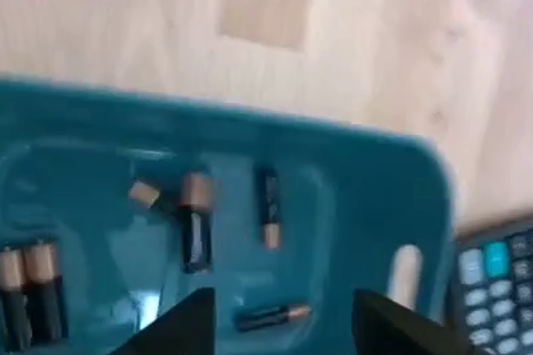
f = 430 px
[request] Which direction, as seen by the camera, would carry the small battery seen at (44, 290) away from the shorter dark battery seen at (266, 318) rather than toward it: left or right?
[reply] left
[request] Suppose the shorter dark battery seen at (266, 318) is pushed on its right side, camera view. Does it slide toward the small battery seen at (44, 290)?
[reply] yes
[request] The tray seen at (11, 159) should sit in the middle of the final image. Trimming is not allowed, only adding canvas: which side, right or left?
[reply] left
[request] If an object sitting exactly at the photo's centre swapped places with the tray seen at (11, 159), which way would the tray seen at (11, 159) move, left or right?
[reply] right
